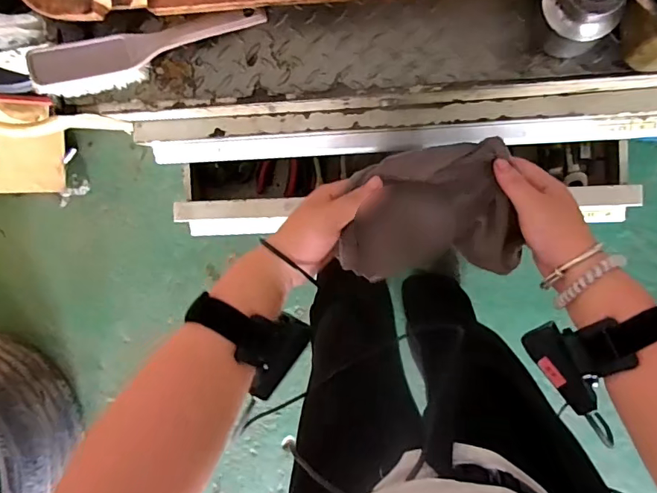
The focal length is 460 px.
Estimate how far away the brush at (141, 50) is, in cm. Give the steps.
Edge pixels: (27, 68), (267, 20)
Physical span across the line of sight ≈ 23.5 cm
Span in the image = √((267 − 27)² + (68 − 20)²) = 245 px
Distance from the camera = focal length × physical span / span in the image = 460 × 23.5 / 245 = 44.1 cm
